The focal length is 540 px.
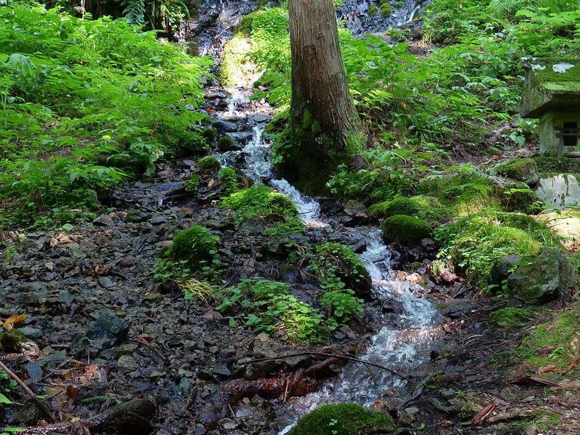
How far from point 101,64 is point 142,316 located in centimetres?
650

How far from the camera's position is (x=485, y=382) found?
3.72m

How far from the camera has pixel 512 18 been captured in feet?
43.7

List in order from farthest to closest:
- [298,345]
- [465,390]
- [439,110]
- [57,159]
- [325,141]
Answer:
[439,110] > [325,141] > [57,159] > [298,345] > [465,390]

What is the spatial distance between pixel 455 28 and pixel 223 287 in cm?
1041

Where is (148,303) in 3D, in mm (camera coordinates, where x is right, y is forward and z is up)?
(-1388, 5160, -844)

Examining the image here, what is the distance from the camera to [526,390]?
347cm

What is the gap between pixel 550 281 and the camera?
4732 millimetres

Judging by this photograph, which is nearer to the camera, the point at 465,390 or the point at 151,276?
the point at 465,390

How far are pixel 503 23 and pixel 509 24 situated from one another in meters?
0.23

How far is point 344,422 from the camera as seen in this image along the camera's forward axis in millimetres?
3488

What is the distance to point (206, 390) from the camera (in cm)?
419

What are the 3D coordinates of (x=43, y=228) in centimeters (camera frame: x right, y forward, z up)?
(-293, 629, -14)

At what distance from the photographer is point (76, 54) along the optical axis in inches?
366

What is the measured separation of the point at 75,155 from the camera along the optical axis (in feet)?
23.8

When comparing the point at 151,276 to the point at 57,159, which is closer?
the point at 151,276

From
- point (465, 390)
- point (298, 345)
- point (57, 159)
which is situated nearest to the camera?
point (465, 390)

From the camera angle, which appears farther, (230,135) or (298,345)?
(230,135)

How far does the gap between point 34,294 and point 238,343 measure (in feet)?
6.43

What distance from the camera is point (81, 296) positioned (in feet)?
16.5

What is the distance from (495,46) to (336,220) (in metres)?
6.46

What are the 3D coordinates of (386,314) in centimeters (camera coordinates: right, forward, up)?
(99, 553, -100)

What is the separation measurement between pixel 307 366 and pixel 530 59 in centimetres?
520
